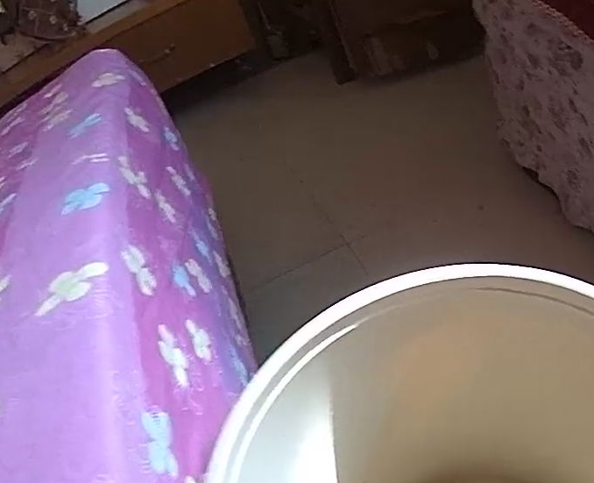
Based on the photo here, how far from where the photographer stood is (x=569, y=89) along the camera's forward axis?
610 millimetres

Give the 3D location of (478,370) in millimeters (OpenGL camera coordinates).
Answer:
(118, -80, -329)

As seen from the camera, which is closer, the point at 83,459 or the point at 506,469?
the point at 83,459

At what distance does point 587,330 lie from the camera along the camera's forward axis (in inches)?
10.46

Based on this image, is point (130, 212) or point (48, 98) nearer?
point (130, 212)

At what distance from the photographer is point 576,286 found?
0.866 ft

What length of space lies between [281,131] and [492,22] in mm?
667

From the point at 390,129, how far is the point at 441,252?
0.431 m

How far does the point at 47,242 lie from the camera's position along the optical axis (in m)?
0.326

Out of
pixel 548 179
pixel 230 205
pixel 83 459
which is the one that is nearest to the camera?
pixel 83 459

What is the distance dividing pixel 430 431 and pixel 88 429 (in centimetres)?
26.5

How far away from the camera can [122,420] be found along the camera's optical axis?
0.662 ft

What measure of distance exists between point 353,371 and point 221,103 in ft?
4.577

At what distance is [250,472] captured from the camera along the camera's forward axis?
266mm

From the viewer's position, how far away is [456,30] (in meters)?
1.314

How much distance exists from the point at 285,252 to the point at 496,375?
2.112ft

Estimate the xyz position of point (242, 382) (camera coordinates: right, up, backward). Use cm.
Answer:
(-4.5, -11.4, -42.8)

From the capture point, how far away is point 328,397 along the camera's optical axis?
0.317 m

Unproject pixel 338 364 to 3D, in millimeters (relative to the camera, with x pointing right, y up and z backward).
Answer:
(25, -72, -310)

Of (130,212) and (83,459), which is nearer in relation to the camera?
(83,459)

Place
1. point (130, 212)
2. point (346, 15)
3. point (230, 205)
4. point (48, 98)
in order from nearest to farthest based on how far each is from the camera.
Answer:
point (130, 212) → point (48, 98) → point (230, 205) → point (346, 15)

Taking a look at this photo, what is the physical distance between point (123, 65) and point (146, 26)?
0.774 m

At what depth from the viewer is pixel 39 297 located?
27.9 centimetres
